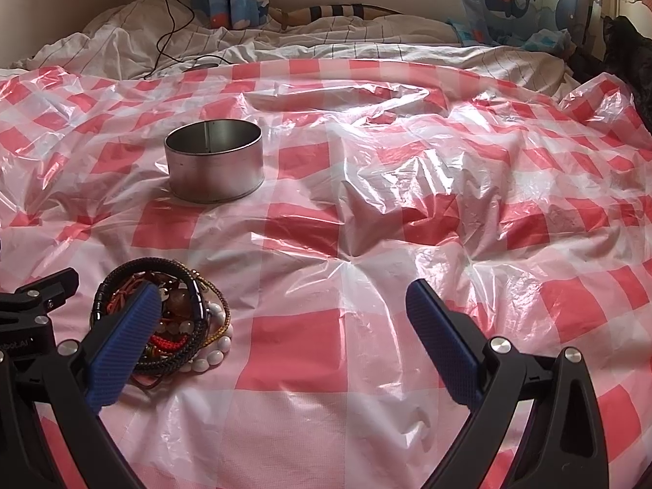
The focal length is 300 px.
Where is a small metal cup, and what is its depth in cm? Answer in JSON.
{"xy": [214, 159], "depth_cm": 25.1}
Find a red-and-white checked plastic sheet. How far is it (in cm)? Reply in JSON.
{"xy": [531, 209], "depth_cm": 21.9}
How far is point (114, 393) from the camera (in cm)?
6.3
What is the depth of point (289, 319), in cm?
17.2
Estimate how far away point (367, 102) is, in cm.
44.1
